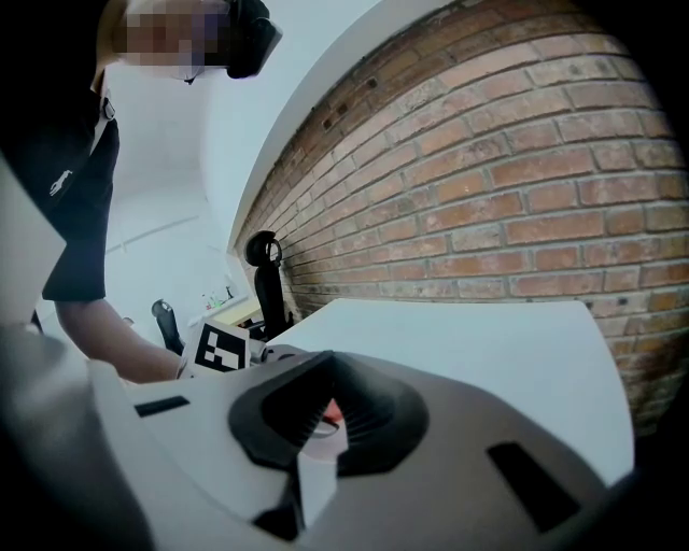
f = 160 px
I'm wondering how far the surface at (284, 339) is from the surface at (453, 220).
0.563 metres
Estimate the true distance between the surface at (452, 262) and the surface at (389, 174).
0.263 metres
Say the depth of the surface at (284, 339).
0.477 metres
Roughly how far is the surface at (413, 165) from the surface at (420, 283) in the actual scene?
0.296 metres
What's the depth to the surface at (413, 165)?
0.316 metres
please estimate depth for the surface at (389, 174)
0.366 metres
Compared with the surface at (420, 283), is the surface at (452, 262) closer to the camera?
Yes
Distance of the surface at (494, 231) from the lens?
0.253 metres
